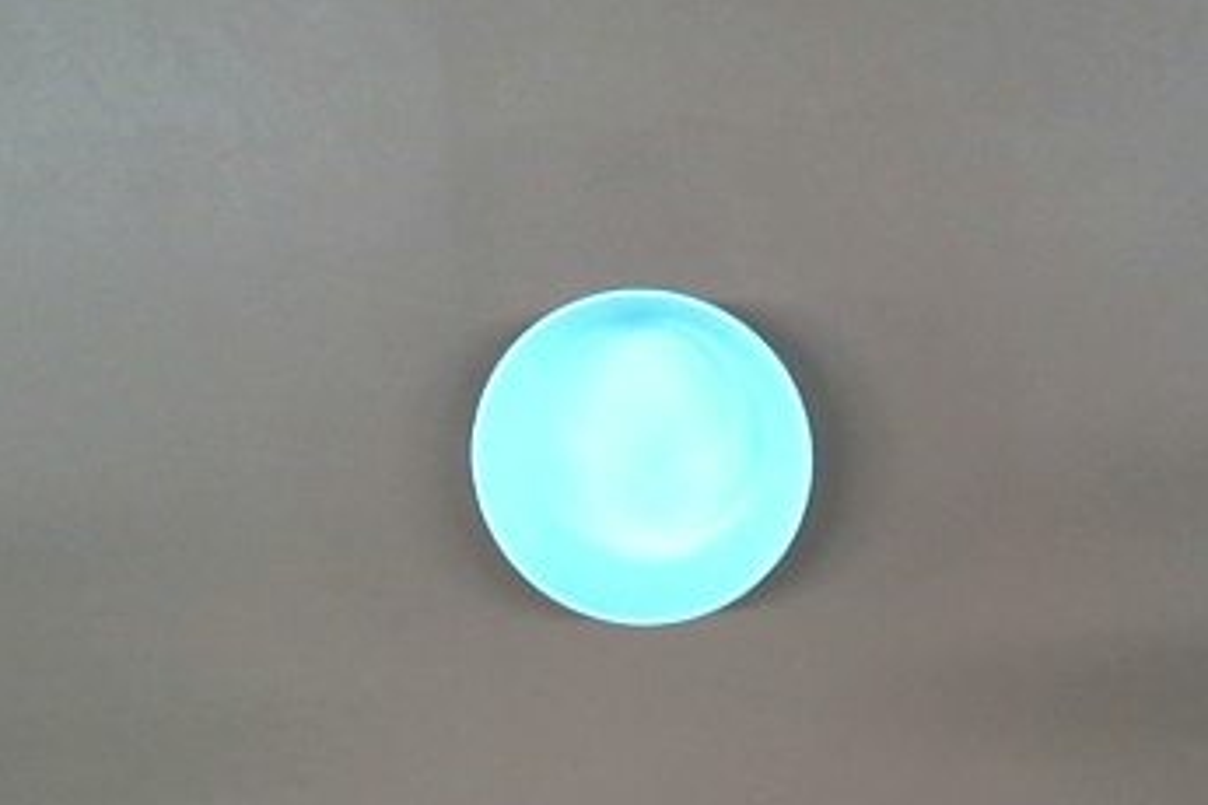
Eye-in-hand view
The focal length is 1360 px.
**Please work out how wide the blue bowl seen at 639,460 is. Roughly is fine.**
12 centimeters.

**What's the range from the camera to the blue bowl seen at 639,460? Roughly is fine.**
52 centimeters.

